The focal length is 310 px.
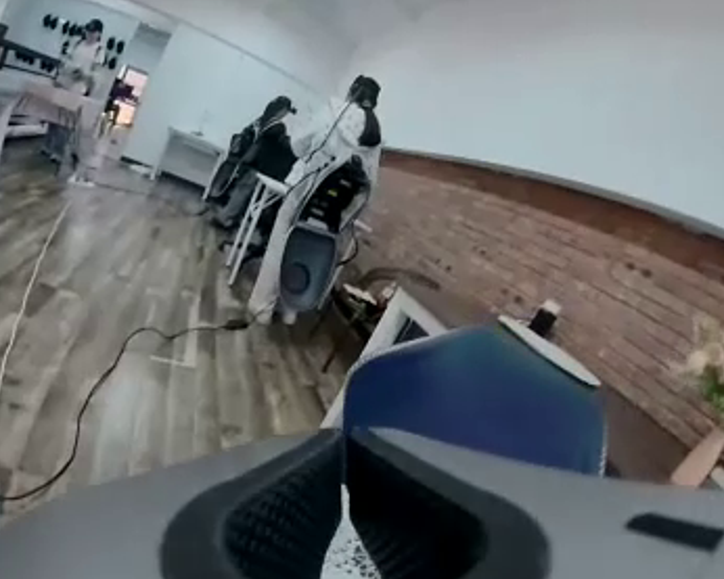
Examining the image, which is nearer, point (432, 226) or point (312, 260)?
point (312, 260)

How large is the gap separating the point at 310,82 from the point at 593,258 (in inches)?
166.36

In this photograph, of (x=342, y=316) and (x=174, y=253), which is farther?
(x=342, y=316)

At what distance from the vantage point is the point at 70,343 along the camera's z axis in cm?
89.5

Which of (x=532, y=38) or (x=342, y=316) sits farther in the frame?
(x=342, y=316)

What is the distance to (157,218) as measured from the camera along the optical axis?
2.393 meters

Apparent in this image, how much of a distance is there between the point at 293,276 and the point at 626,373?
1.569 m

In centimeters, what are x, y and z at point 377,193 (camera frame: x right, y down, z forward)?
(14.1, -83.1, 265.0)

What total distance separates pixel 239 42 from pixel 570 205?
4379mm

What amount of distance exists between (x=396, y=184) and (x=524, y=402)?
2.241 meters

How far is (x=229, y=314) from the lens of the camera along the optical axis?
5.572 ft

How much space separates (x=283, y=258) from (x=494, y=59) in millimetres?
1849

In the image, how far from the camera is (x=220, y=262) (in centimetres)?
225.3

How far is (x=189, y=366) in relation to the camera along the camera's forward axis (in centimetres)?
118.3

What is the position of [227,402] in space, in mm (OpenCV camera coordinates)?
(-518, 446, 1135)

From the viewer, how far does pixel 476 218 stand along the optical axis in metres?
1.751

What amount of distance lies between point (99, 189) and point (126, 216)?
2.036 feet

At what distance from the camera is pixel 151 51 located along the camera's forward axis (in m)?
3.797

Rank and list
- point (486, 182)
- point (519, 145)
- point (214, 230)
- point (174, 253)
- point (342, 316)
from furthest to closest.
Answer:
point (214, 230) → point (342, 316) → point (174, 253) → point (486, 182) → point (519, 145)

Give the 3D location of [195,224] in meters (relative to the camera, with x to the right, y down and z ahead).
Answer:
(-1.574, -0.607, 2.720)

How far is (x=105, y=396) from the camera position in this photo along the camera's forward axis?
2.735ft

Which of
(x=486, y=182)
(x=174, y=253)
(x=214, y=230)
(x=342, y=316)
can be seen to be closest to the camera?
(x=486, y=182)

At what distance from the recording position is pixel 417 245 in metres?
2.098
